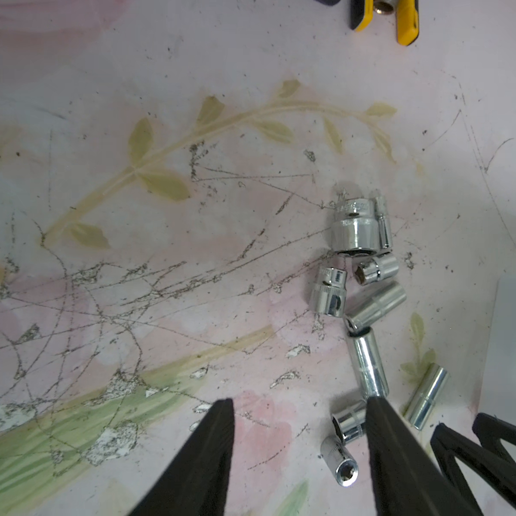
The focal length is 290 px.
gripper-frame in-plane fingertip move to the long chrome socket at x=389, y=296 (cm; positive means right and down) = [6.6, 3.4]
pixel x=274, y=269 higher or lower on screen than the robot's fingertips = higher
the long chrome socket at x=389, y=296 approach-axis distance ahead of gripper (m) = 0.112
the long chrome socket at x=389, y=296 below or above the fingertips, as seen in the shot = above
